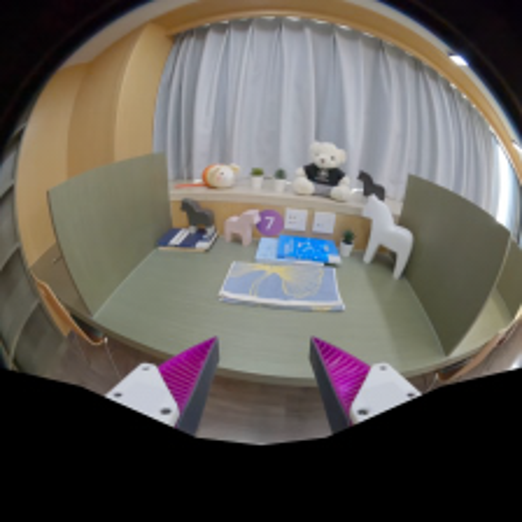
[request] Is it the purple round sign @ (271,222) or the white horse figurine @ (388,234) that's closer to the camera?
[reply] The white horse figurine
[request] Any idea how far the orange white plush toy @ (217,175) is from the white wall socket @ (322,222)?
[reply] Roughly 485 millimeters
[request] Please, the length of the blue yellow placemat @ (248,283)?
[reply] Roughly 342 millimeters
